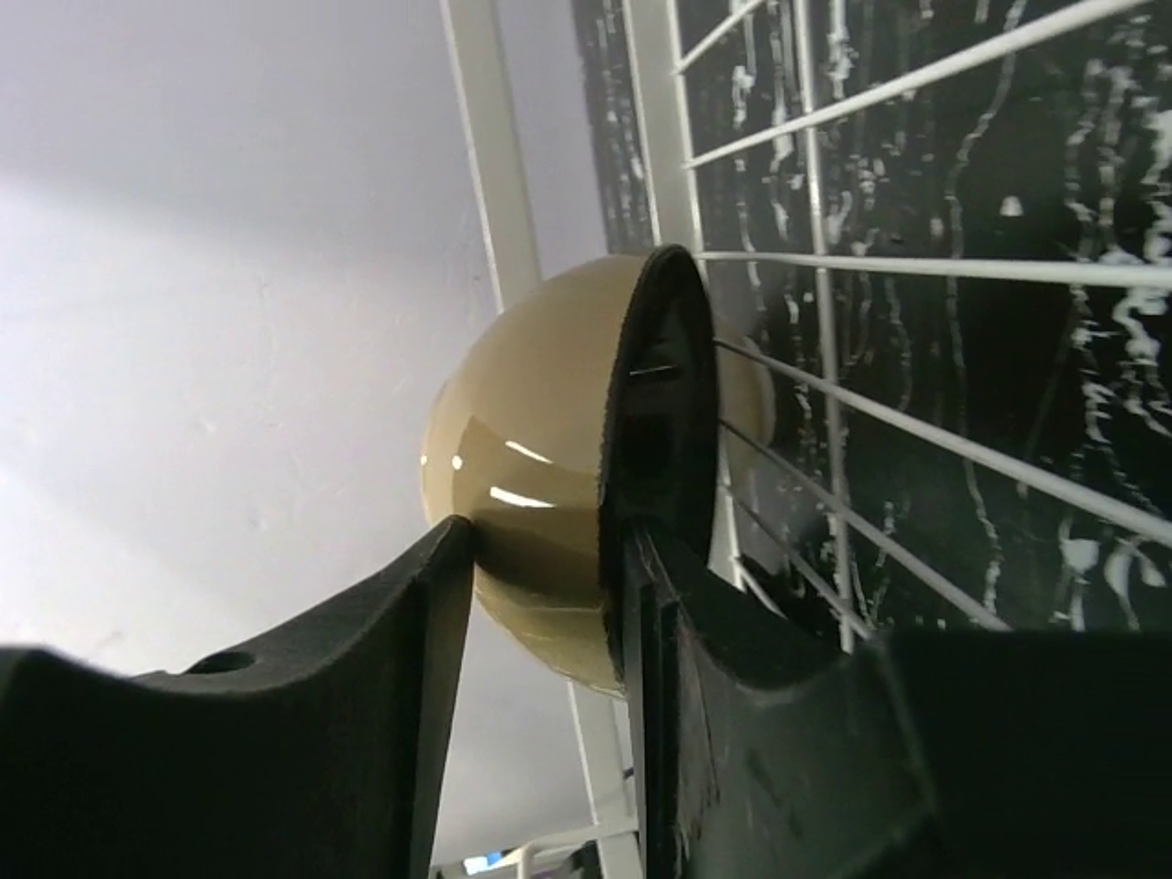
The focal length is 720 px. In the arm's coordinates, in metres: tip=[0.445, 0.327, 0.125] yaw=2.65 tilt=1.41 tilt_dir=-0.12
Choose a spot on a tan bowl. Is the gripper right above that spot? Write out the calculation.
Tan bowl: pixel (531, 458)
Where the gripper would land: (1030, 446)
Error right in the picture ≈ -0.010 m
Error up in the picture ≈ 0.013 m
Picture right, in the arm's axes = (cos(yaw), sin(yaw)) = (cos(2.65), sin(2.65)) = (-0.882, 0.472)
Picture up, in the arm's axes = (-sin(yaw), cos(yaw)) = (-0.472, -0.882)
Move = error right × picture right + error up × picture up = -0.010 × (-0.882, 0.472) + 0.013 × (-0.472, -0.882) = (0.003, -0.016) m
Target = tip + move = (0.445, 0.327) + (0.003, -0.016) = (0.448, 0.311) m
Distance to move = √(0.003² + (-0.016)²) = 0.016 m
Lined up (within 0.02 m)? 0.016 < 0.02, so yes
